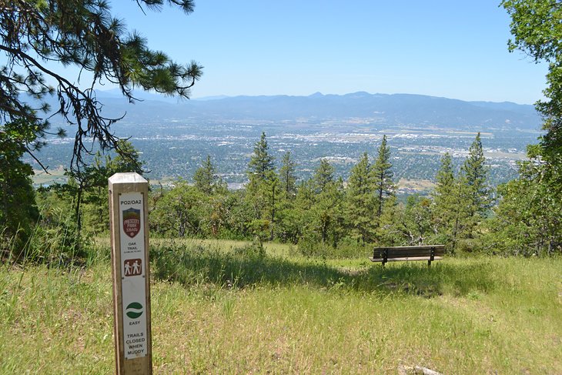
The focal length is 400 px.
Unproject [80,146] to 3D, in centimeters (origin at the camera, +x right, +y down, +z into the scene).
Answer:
(-354, -72, 698)

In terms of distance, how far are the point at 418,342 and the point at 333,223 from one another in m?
35.5

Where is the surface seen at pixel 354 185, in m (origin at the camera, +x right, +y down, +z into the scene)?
(8.32, -0.17, 44.81)

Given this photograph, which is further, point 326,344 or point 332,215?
point 332,215

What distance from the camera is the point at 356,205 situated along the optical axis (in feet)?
143

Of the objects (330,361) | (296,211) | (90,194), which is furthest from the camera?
(296,211)

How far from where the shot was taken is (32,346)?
3.24 m

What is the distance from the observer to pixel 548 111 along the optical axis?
34.0ft

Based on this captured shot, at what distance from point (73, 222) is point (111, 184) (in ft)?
16.5

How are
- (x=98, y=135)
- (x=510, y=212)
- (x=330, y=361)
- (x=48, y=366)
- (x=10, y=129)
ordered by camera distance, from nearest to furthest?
(x=48, y=366) < (x=330, y=361) < (x=10, y=129) < (x=98, y=135) < (x=510, y=212)

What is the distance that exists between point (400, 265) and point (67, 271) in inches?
363

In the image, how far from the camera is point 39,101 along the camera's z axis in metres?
9.07

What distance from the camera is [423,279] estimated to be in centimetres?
876

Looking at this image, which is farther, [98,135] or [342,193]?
[342,193]

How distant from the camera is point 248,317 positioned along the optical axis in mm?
4594

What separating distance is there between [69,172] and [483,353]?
7019 mm

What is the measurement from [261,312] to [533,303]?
5400 mm

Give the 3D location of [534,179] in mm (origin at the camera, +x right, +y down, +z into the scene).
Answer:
(7313, -222, 11422)

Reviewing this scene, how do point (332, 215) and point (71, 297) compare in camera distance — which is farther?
point (332, 215)

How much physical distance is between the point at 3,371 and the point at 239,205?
30.4 meters

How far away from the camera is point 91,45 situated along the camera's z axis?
6164mm

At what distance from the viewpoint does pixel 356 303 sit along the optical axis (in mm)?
5809

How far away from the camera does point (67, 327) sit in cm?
374
